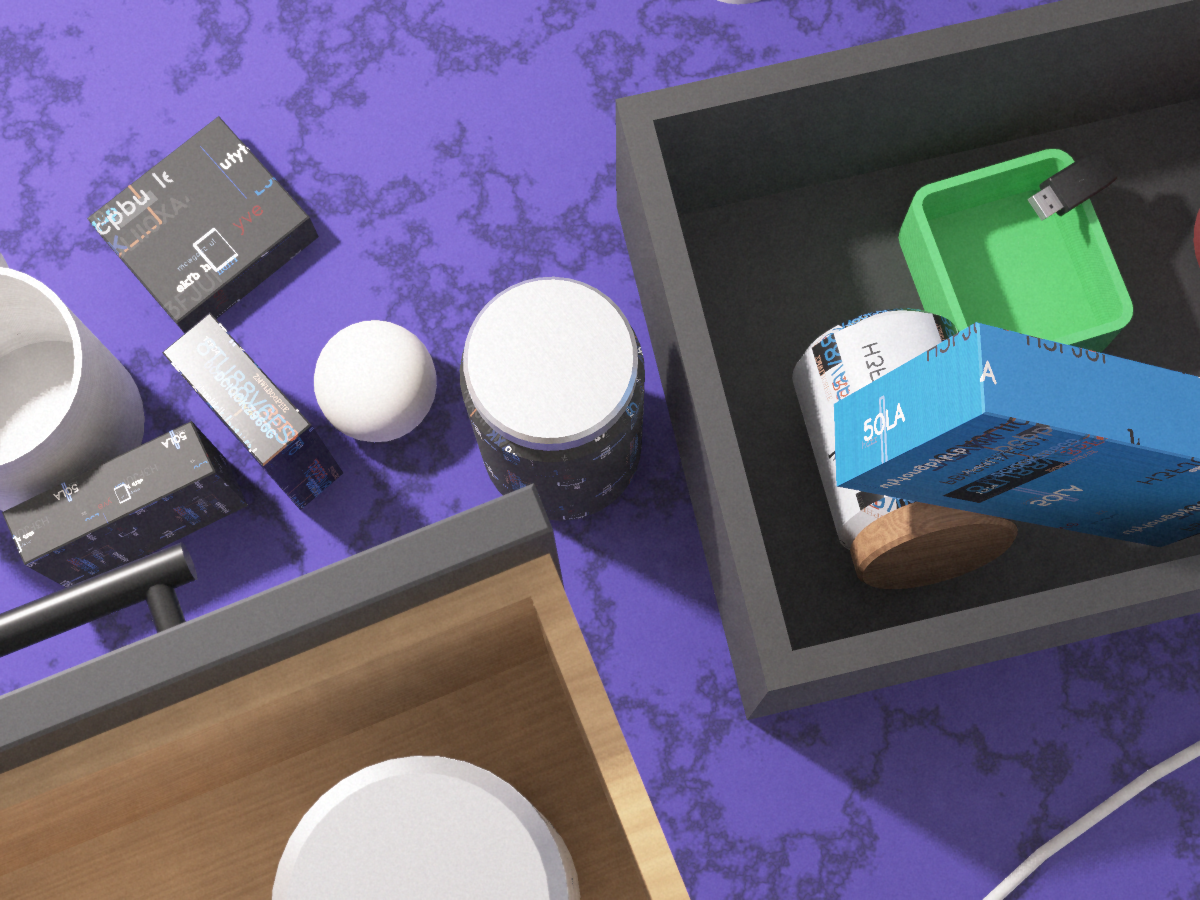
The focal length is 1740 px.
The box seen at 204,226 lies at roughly 83.2 cm from the camera.
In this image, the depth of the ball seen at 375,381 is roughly 78.3 cm.
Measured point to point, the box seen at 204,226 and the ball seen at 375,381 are 12.7 cm apart.
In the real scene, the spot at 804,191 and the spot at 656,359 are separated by 11.4 cm, point to point.
